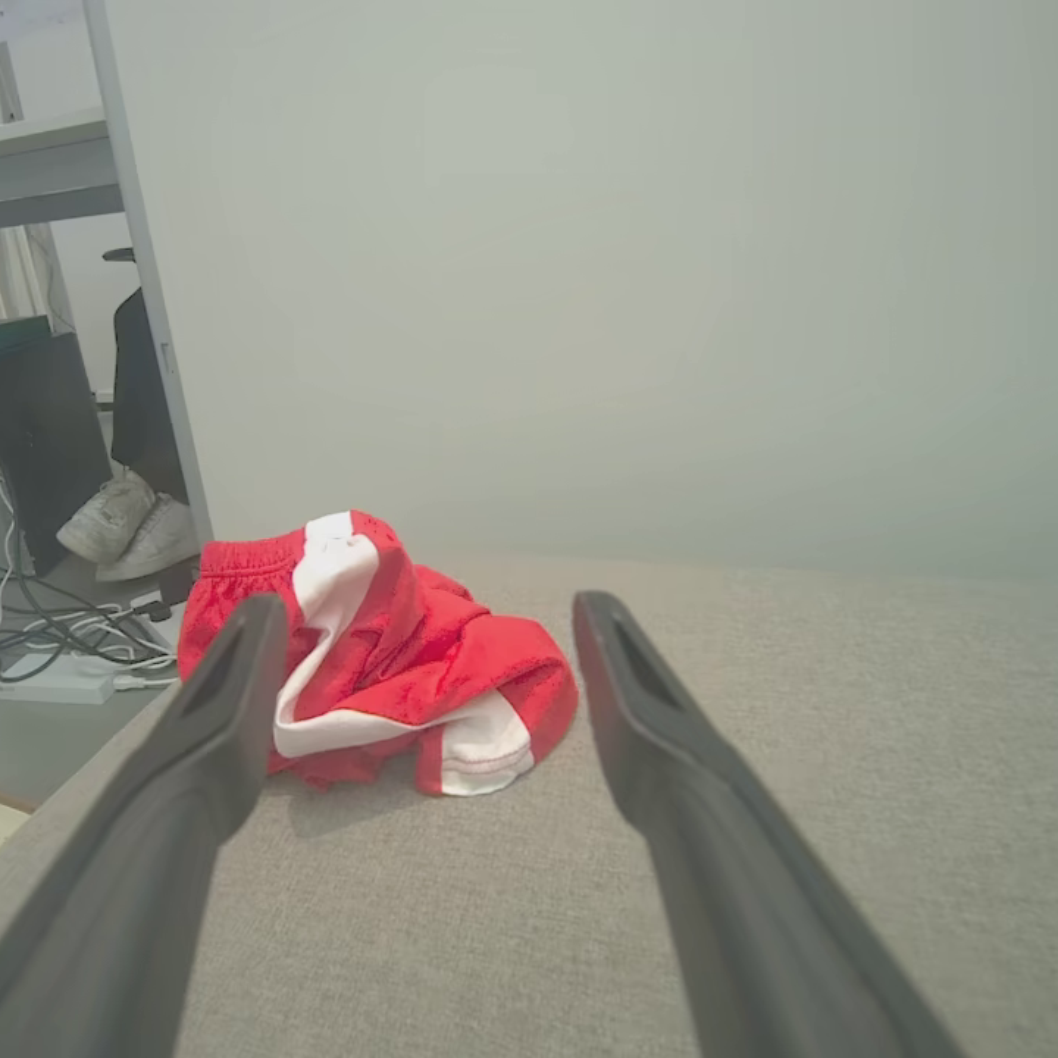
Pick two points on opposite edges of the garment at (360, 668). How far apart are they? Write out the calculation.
Actual span ≈ 16.8 cm
Edge pixels: (201, 564), (520, 773)
Span in the image = √((520 - 201)² + (773 - 564)²) = 381 px
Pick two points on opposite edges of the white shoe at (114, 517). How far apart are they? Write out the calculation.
Actual span ≈ 17.5 cm
Edge pixels: (77, 555), (147, 485)
Span in the image = √((147 - 77)² + (555 - 485)²) = 99 px
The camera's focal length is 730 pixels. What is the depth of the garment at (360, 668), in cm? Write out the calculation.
Distance = focal length × actual span / span in the image = 730 × 16.8 / 381 = 32.2 cm
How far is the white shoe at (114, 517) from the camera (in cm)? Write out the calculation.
Distance = focal length × actual span / span in the image = 730 × 17.5 / 99 = 129.0 cm
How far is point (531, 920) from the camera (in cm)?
25.0
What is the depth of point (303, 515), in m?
0.90
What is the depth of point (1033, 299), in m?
0.62
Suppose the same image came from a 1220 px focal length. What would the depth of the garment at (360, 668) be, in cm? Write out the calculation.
Distance = focal length × actual span / span in the image = 1220 × 16.8 / 381 = 53.8 cm
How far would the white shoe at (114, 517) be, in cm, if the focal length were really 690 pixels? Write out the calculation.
Distance = focal length × actual span / span in the image = 690 × 17.5 / 99 = 122.0 cm
